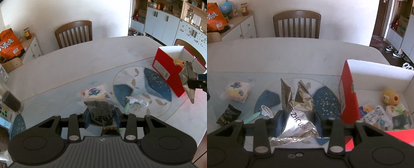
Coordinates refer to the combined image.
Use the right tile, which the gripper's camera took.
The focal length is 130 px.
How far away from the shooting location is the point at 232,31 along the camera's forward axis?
0.784 m

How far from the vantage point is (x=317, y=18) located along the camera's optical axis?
1102 millimetres

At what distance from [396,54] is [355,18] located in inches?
65.73

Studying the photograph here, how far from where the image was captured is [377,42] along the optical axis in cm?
254.1

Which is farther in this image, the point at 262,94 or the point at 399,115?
the point at 262,94

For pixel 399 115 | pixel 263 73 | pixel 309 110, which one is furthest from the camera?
pixel 263 73

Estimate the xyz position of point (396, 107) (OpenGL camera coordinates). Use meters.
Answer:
(0.253, -0.067, -0.302)

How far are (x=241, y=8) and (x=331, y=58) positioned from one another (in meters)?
1.098

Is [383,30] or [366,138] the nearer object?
[366,138]

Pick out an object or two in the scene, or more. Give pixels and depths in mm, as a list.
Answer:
- red box [349,102]: 276 mm
- foil bag [297,110]: 128 mm

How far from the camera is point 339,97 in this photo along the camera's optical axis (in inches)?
15.25

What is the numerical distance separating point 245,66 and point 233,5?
3.552ft

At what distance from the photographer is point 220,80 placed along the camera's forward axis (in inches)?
16.01

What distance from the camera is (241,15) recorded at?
105.0cm

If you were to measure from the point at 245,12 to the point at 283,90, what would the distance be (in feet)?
4.226

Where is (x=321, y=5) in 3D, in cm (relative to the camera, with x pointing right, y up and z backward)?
(12.1, 76.9, -107.2)

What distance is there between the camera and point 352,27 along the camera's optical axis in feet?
4.004

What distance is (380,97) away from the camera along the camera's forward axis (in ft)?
1.282
